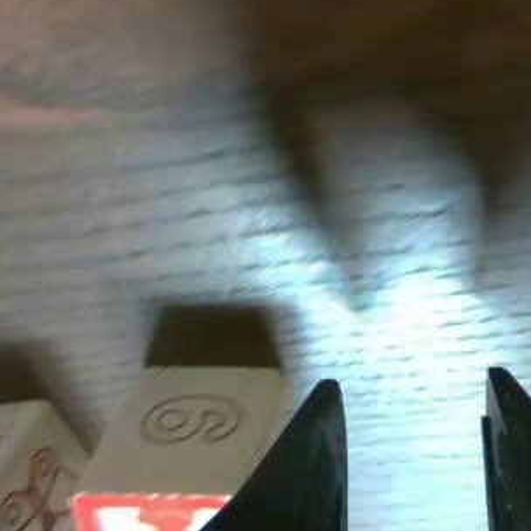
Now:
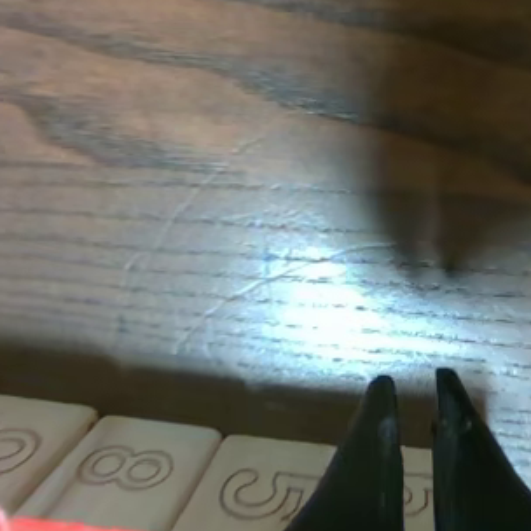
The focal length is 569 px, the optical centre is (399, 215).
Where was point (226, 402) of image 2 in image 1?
out of view
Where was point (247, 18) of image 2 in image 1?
out of view
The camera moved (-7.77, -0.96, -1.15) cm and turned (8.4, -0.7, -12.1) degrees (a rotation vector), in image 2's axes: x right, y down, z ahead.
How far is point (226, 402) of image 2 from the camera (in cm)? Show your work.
Same point in image 1: out of view, so can't triangulate
Depth ~ 12.9 cm
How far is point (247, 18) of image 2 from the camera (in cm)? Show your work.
Same point in image 1: out of view, so can't triangulate
Depth ~ 10.3 cm
